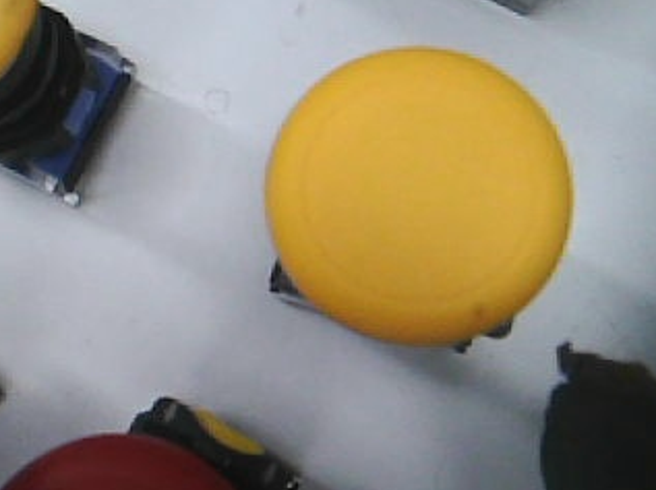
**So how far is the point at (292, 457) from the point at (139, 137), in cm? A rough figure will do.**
7 cm

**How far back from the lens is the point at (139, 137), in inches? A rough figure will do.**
8 in

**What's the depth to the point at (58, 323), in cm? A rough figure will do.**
20 cm

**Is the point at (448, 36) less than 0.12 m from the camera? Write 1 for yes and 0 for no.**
0

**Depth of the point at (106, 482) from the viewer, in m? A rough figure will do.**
0.12 m

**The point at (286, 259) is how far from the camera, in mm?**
130 mm

